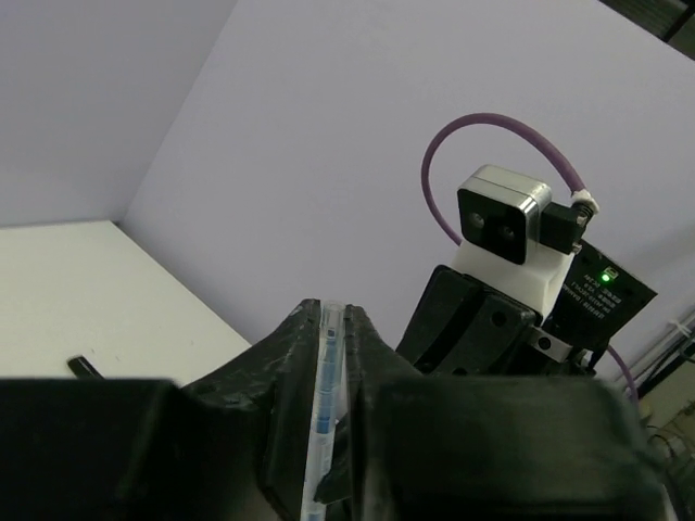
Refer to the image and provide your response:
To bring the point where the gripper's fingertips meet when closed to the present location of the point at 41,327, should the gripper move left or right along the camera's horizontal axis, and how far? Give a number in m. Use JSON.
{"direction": "left", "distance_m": 0.442}

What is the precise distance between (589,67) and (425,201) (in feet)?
1.091

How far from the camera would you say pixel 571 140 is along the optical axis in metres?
0.697

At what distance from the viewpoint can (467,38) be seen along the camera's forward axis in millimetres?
717

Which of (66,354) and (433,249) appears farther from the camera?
(433,249)

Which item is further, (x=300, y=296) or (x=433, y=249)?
(x=300, y=296)

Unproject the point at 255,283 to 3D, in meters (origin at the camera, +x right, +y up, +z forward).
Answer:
(-0.197, -0.042, 0.918)

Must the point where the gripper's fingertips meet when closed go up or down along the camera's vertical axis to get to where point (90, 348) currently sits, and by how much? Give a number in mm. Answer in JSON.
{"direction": "down", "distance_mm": 111}

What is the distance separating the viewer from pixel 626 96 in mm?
663

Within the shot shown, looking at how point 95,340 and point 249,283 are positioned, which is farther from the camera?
point 249,283

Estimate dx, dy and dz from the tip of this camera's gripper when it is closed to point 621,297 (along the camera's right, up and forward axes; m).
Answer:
(0.166, -0.003, 0.097)

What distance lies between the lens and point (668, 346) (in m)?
0.699

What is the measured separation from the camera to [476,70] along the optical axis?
2.367 feet

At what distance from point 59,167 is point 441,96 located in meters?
0.688

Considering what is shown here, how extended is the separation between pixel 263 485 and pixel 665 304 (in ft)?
2.720

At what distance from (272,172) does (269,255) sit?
0.172 m

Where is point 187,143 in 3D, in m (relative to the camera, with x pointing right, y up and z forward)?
(-0.344, 0.259, 0.911)

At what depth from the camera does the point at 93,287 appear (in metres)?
0.749

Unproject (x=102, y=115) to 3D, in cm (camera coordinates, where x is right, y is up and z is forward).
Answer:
(-43.5, 26.4, 74.9)

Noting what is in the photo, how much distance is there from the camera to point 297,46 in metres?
0.807

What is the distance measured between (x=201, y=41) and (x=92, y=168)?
12.73 inches

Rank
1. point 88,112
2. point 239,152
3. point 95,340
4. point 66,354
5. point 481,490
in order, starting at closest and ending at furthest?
point 481,490, point 66,354, point 95,340, point 88,112, point 239,152

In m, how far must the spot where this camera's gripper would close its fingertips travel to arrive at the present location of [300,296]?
0.751

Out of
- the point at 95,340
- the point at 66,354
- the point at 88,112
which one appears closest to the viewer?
the point at 66,354

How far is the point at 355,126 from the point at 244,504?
794mm

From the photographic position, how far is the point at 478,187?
8.39 inches

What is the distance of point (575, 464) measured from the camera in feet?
0.099
